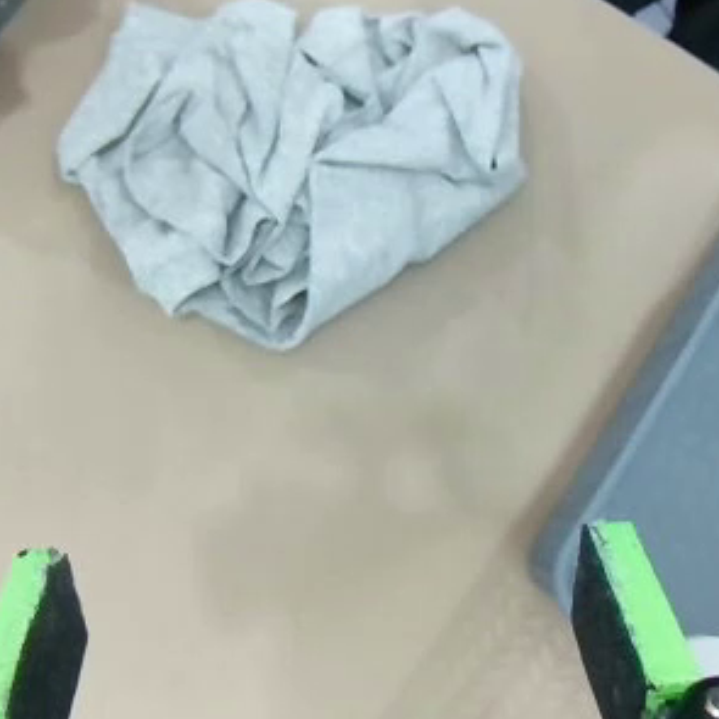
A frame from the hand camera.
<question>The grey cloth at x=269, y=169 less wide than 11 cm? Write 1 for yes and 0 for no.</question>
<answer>0</answer>
